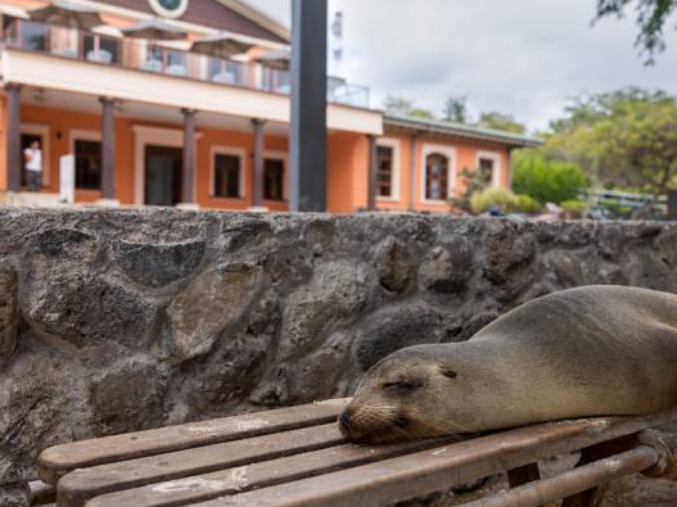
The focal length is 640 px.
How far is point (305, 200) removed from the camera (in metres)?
3.14

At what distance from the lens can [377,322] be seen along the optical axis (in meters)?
2.25

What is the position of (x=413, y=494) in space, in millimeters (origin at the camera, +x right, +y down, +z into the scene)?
(147, 478, 1290)

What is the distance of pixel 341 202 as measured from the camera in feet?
62.4

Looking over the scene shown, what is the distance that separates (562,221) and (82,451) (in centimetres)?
229

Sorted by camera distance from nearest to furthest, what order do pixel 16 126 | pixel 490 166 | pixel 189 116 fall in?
pixel 16 126
pixel 189 116
pixel 490 166

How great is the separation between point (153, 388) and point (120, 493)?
0.65 meters

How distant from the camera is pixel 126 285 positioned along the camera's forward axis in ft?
5.60

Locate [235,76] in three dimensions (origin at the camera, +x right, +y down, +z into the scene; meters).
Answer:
(-2.61, -4.49, 16.12)

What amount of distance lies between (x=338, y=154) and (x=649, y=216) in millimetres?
8419

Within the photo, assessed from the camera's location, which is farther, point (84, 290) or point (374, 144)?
point (374, 144)

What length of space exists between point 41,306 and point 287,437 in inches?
27.2

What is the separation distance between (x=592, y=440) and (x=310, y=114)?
2.07 metres

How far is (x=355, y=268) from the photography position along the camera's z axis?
2.18 m

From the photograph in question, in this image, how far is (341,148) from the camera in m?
18.9

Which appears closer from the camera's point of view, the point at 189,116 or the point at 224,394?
the point at 224,394

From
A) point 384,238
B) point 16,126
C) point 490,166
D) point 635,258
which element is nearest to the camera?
point 384,238

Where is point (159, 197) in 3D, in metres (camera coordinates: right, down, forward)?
(-4.93, -1.56, 17.53)

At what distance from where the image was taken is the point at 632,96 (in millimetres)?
43467

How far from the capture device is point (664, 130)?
26.8 metres

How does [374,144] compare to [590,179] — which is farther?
[590,179]

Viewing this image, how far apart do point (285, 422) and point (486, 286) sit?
4.09ft

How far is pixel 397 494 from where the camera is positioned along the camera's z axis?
4.10ft
